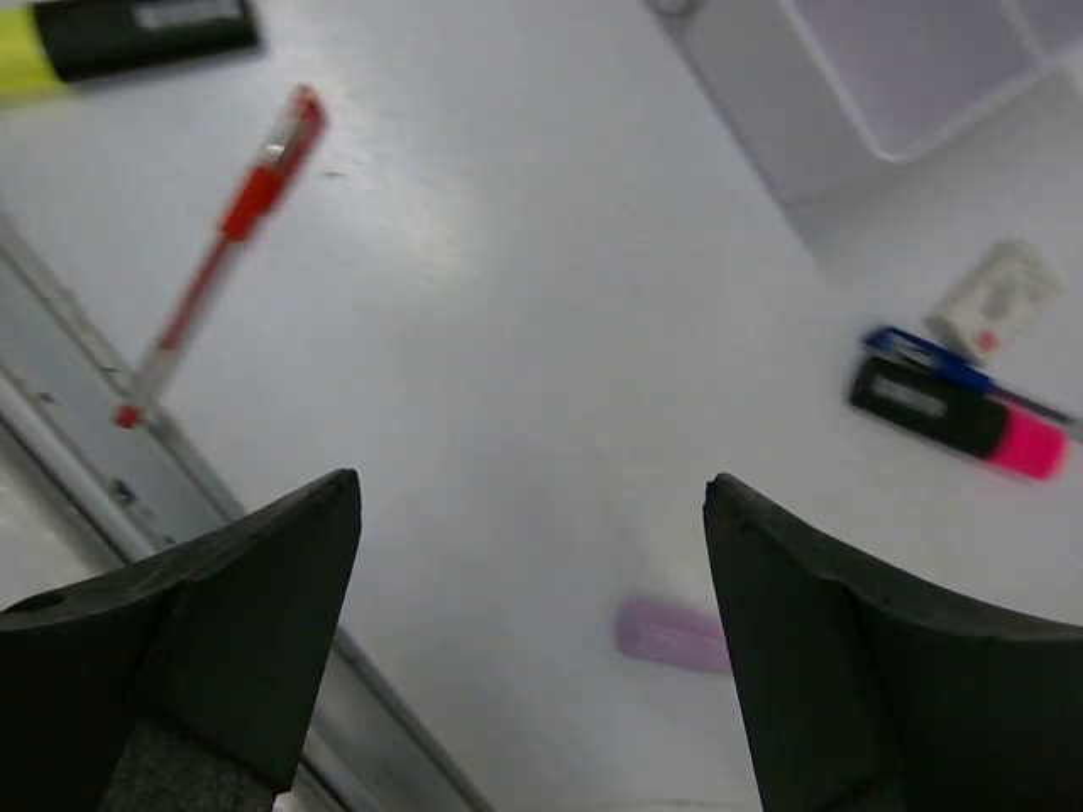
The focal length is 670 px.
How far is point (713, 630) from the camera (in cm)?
29.6
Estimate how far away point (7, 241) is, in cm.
24.8
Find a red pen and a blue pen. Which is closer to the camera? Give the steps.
Red pen: pixel (295, 136), depth ≈ 25.9 cm
Blue pen: pixel (889, 342), depth ≈ 30.0 cm
Compare the depths: 25.9 < 30.0
Closer: red pen
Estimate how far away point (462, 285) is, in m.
0.27
